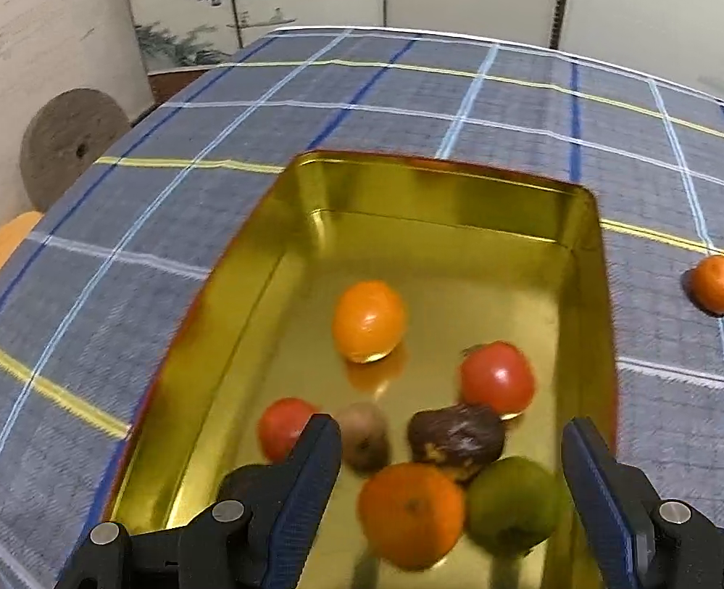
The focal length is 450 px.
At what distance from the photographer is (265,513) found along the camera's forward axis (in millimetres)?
77

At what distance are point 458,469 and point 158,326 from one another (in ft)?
0.63

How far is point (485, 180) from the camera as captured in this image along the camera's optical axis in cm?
23.8

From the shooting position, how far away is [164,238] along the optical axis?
300mm

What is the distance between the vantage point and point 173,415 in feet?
0.59

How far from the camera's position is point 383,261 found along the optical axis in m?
0.26

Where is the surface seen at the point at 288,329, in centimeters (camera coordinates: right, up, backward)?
(-3.9, -1.8, -23.6)

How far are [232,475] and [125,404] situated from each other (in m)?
0.10

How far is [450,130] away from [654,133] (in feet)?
0.68

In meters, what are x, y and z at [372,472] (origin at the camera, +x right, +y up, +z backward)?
(0.003, -0.077, -0.184)

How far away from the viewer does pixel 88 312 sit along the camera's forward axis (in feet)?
0.86

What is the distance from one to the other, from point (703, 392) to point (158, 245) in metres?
0.36

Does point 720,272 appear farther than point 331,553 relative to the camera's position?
Yes

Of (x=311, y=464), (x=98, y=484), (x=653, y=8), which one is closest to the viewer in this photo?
(x=311, y=464)

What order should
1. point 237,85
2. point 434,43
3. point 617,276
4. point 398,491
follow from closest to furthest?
point 398,491
point 617,276
point 237,85
point 434,43

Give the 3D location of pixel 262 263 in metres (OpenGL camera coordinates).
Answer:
(-0.056, 0.017, -0.245)

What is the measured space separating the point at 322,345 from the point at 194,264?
4.46 inches

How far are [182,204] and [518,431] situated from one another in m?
0.28

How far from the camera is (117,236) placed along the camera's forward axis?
0.31 meters

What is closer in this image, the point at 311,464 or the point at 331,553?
the point at 311,464

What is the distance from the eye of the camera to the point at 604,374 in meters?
0.16

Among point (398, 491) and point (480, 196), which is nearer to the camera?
point (398, 491)

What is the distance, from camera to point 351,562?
0.16 m
